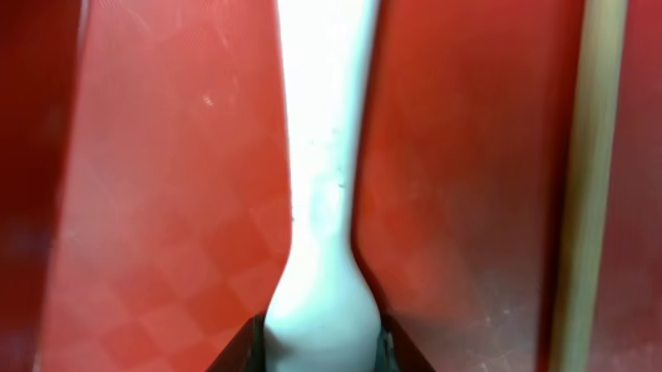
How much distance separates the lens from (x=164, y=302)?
3.73 inches

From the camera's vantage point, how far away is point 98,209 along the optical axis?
8.7 centimetres

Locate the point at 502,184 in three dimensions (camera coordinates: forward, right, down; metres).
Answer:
(0.087, 0.036, 0.000)

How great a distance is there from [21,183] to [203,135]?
3.6 centimetres

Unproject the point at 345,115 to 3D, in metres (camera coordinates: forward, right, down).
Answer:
(0.079, 0.003, -0.013)

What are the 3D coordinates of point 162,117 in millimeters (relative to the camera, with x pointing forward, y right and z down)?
(82, -34, -14)

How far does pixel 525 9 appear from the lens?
0.251 ft

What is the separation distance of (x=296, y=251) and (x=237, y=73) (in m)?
0.038

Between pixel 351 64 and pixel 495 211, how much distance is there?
45 millimetres

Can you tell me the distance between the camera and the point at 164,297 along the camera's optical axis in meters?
0.094

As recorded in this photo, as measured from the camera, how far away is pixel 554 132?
3.29 inches

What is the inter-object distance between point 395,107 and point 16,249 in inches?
3.25

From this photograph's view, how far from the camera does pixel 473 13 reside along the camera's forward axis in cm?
7.6

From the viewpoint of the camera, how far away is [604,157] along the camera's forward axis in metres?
0.083

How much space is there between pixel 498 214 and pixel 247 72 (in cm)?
6.1

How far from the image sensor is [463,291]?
9.6cm

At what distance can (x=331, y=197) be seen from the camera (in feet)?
0.272
